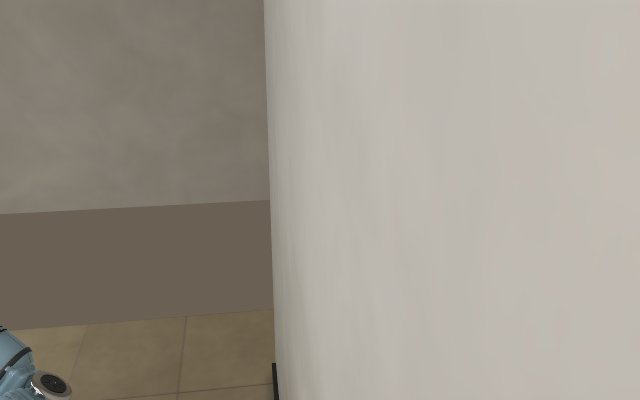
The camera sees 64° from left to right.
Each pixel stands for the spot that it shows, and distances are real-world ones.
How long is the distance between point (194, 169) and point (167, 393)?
5.584 feet

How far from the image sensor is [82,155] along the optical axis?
3454 mm

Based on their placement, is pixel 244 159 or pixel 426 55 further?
pixel 244 159

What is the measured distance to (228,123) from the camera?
348.5 centimetres

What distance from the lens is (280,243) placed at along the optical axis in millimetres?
1398

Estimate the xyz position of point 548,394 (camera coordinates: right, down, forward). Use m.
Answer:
(0.057, 0.049, 0.129)

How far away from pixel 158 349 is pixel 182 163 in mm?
1444

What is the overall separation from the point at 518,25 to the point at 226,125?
3457mm

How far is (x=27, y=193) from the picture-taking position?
3.536 meters

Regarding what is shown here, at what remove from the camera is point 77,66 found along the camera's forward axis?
3.163 m

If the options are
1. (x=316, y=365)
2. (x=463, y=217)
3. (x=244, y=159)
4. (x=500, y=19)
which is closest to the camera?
(x=500, y=19)

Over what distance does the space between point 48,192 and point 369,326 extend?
3.746 m

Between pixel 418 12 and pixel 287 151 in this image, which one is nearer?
pixel 418 12

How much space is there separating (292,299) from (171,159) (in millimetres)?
2739

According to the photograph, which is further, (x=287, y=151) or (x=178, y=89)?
(x=178, y=89)

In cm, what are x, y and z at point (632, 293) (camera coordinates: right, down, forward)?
(6.0, 1.8, 9.8)

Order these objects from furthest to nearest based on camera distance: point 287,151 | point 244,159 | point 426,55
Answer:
point 244,159 > point 287,151 > point 426,55

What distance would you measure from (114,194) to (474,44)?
3.782 meters

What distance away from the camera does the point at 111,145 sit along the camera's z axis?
11.311 ft

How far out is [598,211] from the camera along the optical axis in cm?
10.6

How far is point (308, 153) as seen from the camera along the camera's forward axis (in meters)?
0.622

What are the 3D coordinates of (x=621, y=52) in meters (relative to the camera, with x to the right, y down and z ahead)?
(0.057, -0.028, 0.097)

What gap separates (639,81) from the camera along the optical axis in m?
0.093
